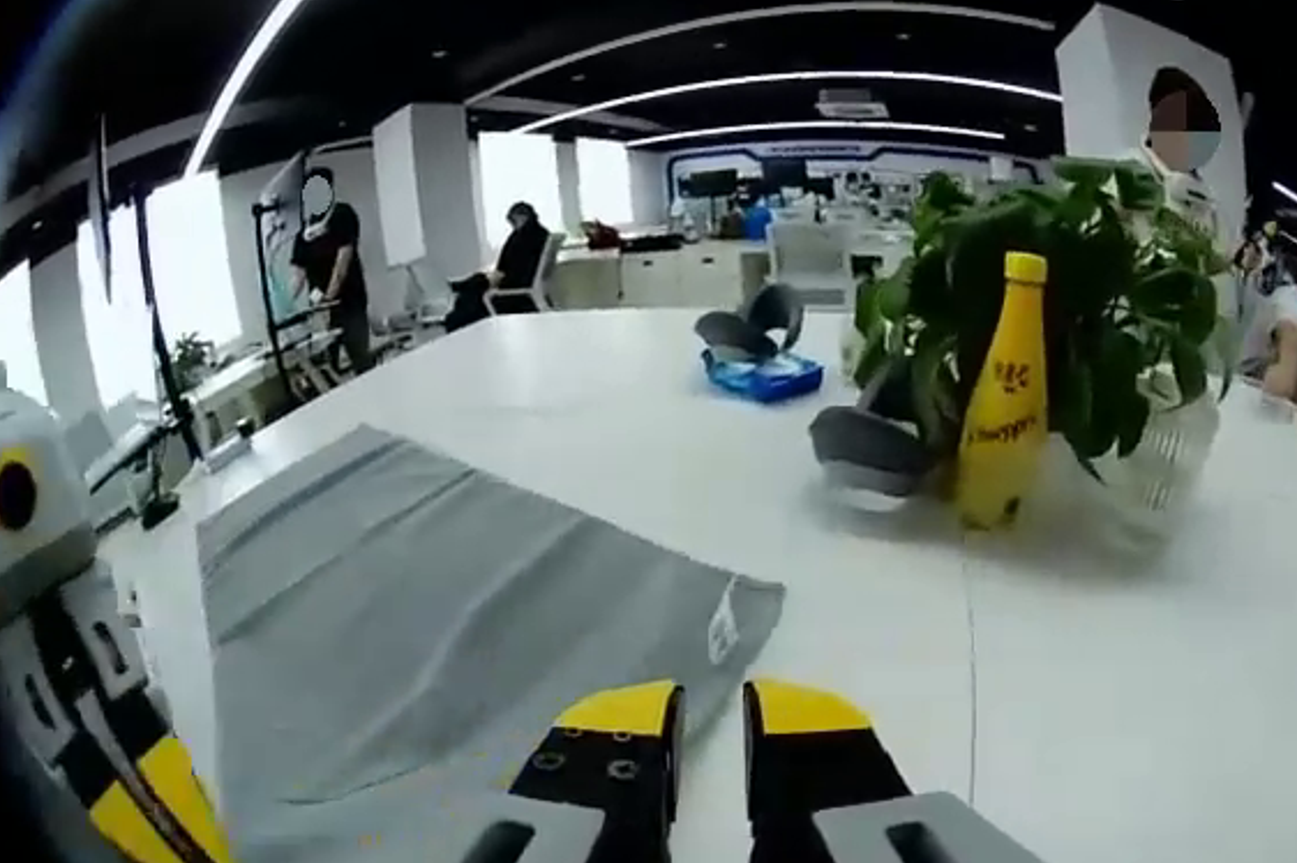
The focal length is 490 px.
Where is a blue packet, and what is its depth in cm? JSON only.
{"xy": [781, 377], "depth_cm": 57.7}
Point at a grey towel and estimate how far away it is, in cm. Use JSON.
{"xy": [411, 608], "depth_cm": 30.3}
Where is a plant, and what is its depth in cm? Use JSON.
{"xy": [910, 319], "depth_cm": 38.8}
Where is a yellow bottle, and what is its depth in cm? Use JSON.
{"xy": [1002, 444], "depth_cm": 29.1}
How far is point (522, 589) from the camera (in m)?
0.32
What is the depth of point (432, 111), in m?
3.18
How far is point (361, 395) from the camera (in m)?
0.81
